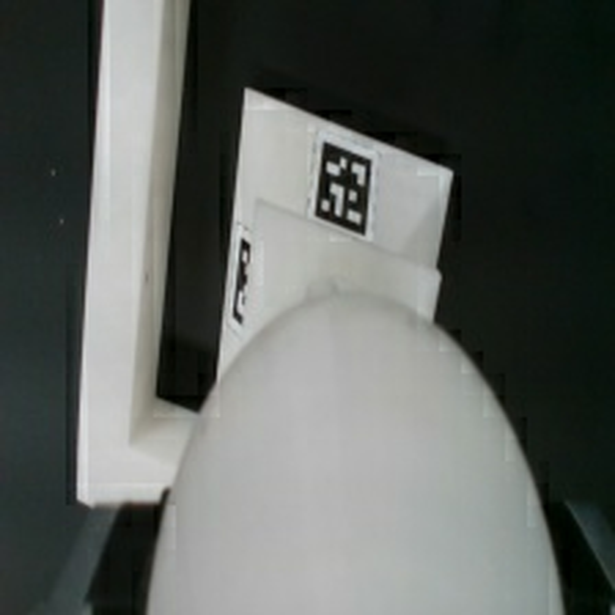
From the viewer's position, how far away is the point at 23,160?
185mm

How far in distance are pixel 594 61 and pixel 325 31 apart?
0.110m

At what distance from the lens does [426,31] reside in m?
0.176

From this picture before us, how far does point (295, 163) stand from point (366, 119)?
0.033 m

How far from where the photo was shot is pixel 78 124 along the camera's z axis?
0.183 m

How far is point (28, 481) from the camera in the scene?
0.207m

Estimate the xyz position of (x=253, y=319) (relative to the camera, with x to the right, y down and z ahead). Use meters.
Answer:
(-0.017, 0.003, 0.128)

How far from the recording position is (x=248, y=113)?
0.567 ft

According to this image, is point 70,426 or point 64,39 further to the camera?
point 70,426

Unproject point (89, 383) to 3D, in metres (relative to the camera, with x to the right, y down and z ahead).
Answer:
(-0.085, 0.017, 0.167)

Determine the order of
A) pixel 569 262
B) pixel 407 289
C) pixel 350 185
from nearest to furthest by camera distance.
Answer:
1. pixel 407 289
2. pixel 350 185
3. pixel 569 262

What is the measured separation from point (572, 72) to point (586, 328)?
2.47 inches

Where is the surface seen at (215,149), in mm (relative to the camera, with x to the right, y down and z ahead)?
(-41, -36, 183)

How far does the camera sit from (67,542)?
212mm

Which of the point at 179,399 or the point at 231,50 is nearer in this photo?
the point at 231,50

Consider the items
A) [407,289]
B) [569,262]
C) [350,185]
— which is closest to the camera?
[407,289]

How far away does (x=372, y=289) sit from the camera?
0.126m

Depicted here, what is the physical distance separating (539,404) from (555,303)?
0.089 ft

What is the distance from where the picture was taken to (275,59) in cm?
17.8

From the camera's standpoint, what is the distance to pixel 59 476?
207mm

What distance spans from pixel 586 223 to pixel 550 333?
1.18 inches

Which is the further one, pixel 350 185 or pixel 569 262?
pixel 569 262

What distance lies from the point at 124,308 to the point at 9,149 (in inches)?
2.88
